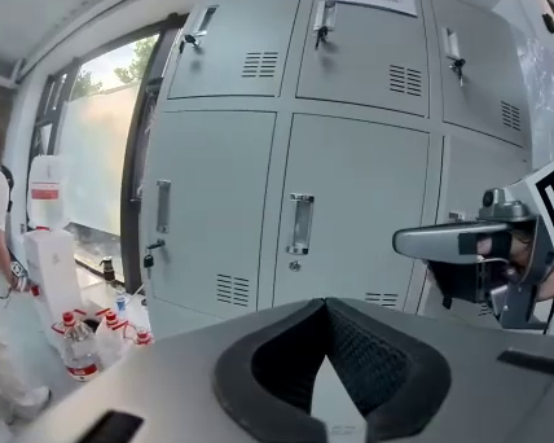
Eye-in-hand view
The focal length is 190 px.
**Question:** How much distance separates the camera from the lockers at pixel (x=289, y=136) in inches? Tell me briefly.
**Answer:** Its depth is about 13.2 inches.

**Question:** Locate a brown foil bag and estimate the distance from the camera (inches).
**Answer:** I don't see the brown foil bag anywhere in the frame.

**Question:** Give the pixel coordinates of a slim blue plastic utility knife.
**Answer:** There isn't a slim blue plastic utility knife in this view.

